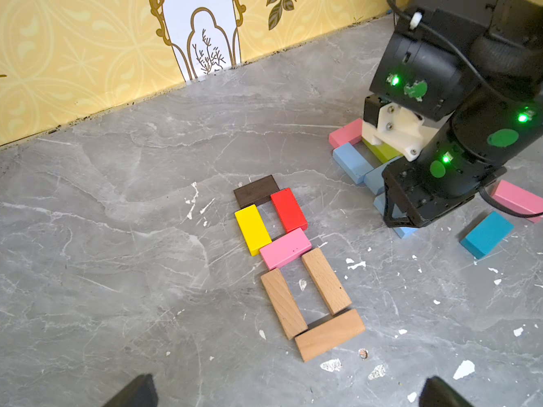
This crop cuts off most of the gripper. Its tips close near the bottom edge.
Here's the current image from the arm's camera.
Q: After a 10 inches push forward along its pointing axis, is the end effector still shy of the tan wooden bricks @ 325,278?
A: nope
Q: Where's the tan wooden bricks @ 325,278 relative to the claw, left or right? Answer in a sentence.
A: Horizontally, the tan wooden bricks @ 325,278 is offset from the gripper to the right.
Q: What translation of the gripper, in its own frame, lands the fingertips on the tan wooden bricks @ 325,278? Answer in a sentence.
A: The TCP reaches the tan wooden bricks @ 325,278 after a tool-frame translation of 2.0 inches right, 3.9 inches down and 7.9 inches forward.
